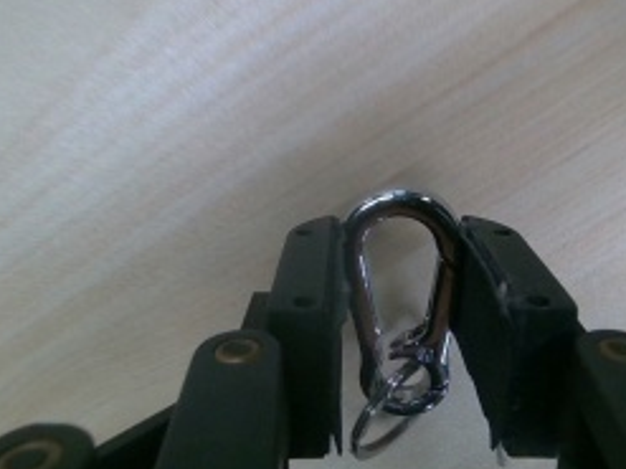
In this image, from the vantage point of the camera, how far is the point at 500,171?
0.393ft

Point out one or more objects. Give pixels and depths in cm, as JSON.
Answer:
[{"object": "shiny steel carabiner", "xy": [399, 305], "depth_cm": 11.5}]

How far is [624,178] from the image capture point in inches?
4.76

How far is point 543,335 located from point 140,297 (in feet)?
0.285

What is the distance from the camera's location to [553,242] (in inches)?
4.89

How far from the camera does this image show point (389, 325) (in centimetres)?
11.3

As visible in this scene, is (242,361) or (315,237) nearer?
(242,361)

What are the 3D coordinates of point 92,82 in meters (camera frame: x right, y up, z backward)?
(-0.044, 0.031, -0.113)

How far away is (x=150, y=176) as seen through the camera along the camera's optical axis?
0.118 m

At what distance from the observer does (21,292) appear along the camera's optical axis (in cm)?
12.3

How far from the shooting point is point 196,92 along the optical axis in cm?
11.4

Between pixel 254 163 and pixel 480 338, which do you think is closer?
pixel 480 338

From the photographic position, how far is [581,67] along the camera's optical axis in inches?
4.51

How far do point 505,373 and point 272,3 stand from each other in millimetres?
82

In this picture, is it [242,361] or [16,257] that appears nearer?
[242,361]

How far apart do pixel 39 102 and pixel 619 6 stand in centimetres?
12.2

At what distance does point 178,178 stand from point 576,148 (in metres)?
0.087

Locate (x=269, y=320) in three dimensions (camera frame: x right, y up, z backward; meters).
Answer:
(-0.006, -0.012, -0.074)
